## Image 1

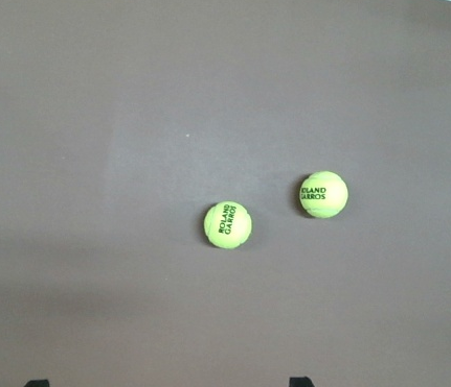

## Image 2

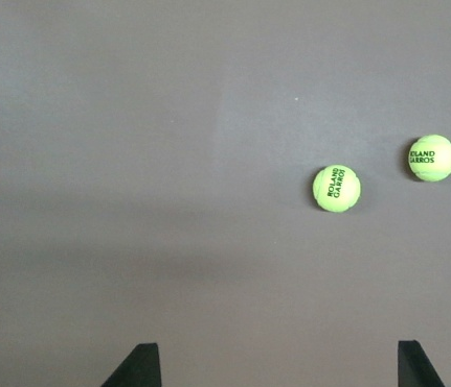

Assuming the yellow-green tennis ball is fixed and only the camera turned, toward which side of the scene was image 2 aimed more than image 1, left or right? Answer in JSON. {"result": "left"}
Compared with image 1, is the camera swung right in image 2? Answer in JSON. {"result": "no"}
